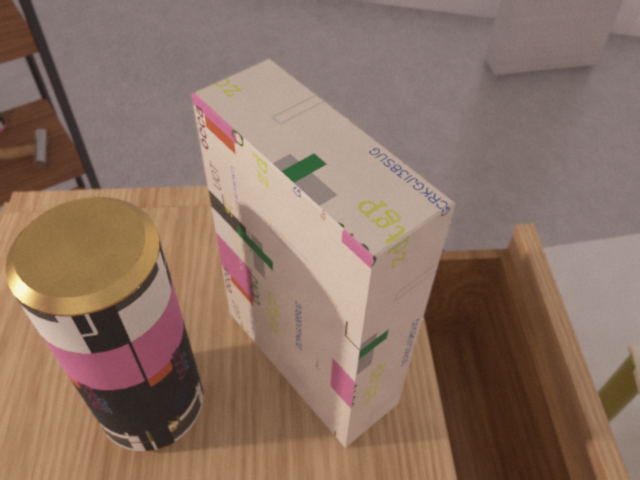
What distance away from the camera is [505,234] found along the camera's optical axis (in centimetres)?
171.4

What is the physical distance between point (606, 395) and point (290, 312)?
0.439 metres

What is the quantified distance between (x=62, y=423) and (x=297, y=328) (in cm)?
13.9

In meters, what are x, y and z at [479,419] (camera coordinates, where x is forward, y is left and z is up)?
(0.480, -0.126, -0.141)

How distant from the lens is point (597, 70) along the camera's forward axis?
221.4 centimetres

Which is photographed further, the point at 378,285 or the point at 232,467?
the point at 232,467

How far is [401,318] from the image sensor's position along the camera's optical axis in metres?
0.237

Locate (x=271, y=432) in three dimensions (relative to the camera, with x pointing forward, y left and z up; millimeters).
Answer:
(310, 25, -98)

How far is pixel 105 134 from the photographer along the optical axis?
1.941 metres

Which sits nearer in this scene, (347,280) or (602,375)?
(347,280)

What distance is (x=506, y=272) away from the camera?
0.434 m

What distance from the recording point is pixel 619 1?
2.036 meters

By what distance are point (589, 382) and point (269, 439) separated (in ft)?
0.618

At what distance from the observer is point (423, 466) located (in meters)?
0.301

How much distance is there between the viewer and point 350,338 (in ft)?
0.750

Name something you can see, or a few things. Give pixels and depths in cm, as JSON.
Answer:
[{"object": "can", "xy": [110, 317], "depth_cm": 20.8}]

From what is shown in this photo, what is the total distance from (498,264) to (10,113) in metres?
1.417
